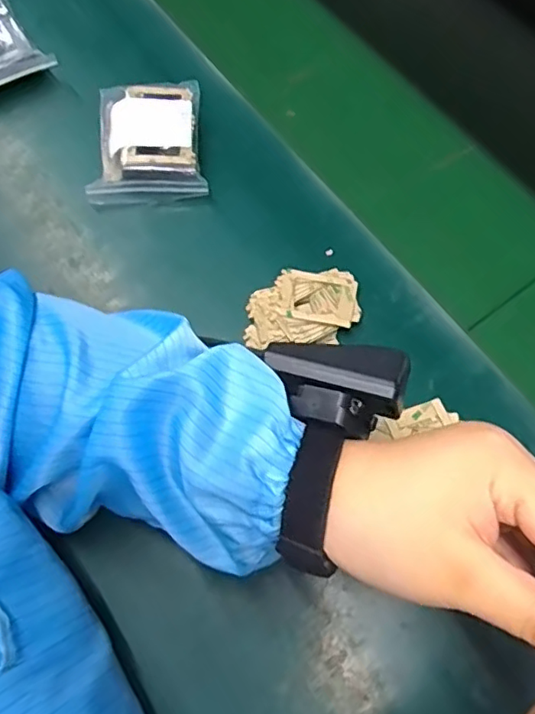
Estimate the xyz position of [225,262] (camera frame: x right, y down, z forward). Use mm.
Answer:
(-31, -72, 429)

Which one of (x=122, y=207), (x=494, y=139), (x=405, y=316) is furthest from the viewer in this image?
(x=494, y=139)

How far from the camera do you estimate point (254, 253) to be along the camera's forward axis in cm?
42.6

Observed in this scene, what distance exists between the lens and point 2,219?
45.8 cm

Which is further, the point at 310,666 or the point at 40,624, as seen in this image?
the point at 310,666

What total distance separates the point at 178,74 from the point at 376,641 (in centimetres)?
44.5

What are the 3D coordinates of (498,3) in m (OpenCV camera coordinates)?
(0.301, -0.460, 0.705)

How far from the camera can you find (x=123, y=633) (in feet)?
1.143

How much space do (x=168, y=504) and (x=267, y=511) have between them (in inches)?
2.06

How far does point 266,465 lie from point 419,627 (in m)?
0.166

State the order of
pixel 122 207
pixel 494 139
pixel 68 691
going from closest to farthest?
pixel 68 691
pixel 122 207
pixel 494 139

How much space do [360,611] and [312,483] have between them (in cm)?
11.8

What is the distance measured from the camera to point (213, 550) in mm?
297

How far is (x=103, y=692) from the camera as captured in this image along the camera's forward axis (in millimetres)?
275

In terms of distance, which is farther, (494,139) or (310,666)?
(494,139)

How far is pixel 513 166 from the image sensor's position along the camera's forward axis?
0.720 metres

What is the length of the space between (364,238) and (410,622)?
25.3 cm

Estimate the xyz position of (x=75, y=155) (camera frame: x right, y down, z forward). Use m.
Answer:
(-0.153, -0.163, 0.457)

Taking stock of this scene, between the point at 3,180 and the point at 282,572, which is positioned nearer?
the point at 282,572

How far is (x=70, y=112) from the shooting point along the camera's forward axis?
0.469 m

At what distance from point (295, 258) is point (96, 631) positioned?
26.2 cm

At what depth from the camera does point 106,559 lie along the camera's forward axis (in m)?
0.353

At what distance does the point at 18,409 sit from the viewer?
30.4 cm
